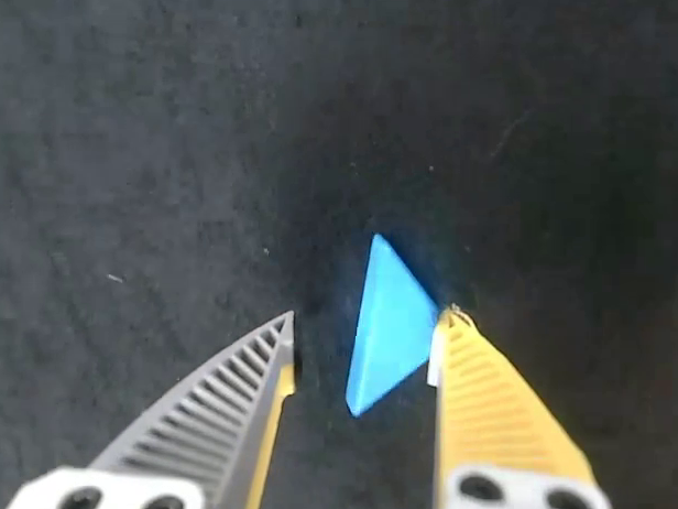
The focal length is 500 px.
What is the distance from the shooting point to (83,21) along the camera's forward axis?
9.9 cm

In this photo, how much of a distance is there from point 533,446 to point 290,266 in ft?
0.200

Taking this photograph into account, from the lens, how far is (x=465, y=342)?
0.365ft

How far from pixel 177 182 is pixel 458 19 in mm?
68

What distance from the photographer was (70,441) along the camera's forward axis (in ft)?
0.439

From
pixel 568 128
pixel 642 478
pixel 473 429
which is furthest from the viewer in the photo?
pixel 642 478

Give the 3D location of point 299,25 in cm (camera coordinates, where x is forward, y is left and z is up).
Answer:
(9.9, 0.8, 4.5)

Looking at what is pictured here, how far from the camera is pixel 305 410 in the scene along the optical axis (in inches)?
5.06

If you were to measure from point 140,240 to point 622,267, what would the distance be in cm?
11.1

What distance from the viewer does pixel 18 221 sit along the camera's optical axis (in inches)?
4.44

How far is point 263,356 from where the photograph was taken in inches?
4.31

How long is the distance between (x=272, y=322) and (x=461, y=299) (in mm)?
46

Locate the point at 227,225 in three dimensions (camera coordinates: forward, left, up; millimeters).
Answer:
(112, 25, 7)

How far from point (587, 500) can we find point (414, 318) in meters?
0.054

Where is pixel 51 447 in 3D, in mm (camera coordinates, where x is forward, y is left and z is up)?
(135, 78, -52)

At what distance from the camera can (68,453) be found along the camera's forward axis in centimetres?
13.5

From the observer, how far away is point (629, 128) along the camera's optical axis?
10.9 centimetres

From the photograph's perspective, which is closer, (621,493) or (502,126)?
(502,126)

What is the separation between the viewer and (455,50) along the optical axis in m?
0.103

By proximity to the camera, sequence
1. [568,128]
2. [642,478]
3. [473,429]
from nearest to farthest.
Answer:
[473,429]
[568,128]
[642,478]

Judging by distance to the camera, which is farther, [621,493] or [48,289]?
[621,493]

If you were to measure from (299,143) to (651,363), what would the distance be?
0.100 metres

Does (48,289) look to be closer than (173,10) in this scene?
No
